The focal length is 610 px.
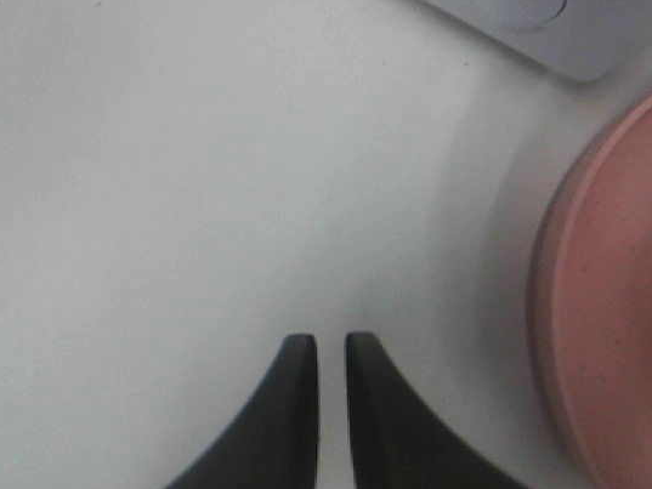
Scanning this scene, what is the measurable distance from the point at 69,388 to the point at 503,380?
0.498 ft

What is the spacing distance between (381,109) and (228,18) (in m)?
0.067

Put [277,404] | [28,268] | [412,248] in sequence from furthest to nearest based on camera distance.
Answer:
[412,248] > [28,268] > [277,404]

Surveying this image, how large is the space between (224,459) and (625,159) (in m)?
0.212

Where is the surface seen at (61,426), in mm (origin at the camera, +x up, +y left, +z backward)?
(-59, 86, -202)

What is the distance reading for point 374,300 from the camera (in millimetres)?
223

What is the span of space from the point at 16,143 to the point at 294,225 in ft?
0.323

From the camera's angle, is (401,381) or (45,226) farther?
(45,226)

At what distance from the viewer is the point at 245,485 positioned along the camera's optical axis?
0.070 m

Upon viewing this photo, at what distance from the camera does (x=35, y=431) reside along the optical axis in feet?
0.657

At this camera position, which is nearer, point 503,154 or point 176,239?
point 176,239

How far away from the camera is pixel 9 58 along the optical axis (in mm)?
209

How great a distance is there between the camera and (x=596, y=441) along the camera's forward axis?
22.6 cm

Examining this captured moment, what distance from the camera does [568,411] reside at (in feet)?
0.695

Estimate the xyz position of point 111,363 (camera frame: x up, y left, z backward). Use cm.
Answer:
(-4.0, 7.2, -20.6)

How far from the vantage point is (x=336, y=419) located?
0.712ft

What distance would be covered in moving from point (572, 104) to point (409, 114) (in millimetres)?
69

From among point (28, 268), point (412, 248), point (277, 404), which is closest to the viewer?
point (277, 404)

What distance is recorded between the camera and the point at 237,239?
217mm

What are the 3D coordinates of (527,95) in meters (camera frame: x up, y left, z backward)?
(0.060, -0.081, -0.244)

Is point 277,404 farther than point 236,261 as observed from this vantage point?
No

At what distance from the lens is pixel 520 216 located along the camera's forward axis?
237 millimetres

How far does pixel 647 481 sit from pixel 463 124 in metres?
0.148
